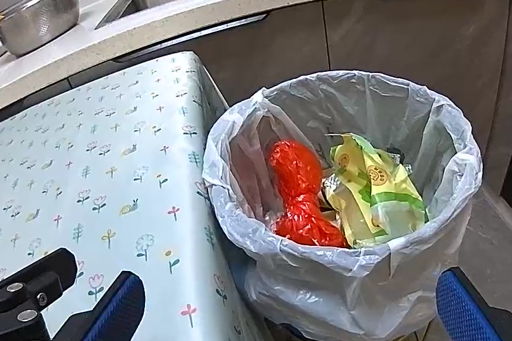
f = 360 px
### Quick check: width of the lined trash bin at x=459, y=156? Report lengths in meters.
~0.237m

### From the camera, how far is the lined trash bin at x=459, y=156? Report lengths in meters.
~0.290m

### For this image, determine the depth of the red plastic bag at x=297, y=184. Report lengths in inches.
~15.2in

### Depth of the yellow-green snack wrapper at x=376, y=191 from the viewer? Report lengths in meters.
~0.301m

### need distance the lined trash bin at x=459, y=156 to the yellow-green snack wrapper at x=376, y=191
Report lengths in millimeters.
~80mm

